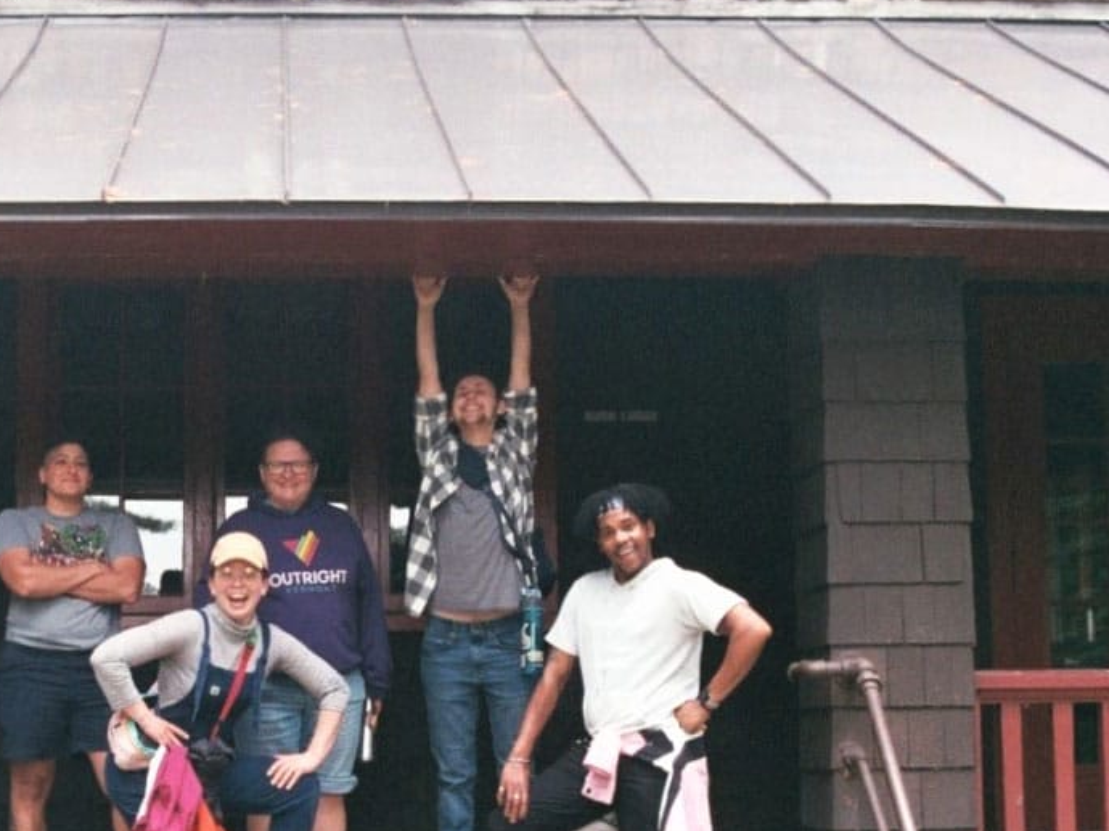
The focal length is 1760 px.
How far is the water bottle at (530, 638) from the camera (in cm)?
549.2
